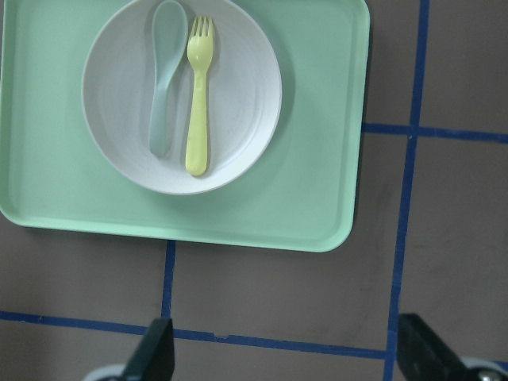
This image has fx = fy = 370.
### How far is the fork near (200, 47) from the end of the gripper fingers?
29.6 cm

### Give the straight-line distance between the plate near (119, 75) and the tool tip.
32.1 cm

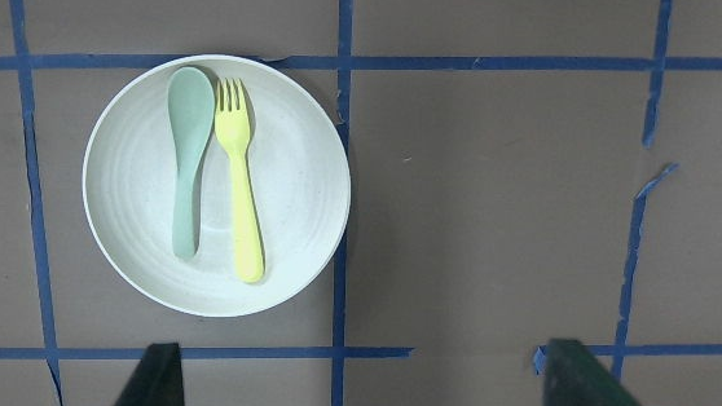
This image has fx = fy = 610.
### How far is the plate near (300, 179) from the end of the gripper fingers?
31.7 cm

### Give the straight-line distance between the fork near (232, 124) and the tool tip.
31.1 cm

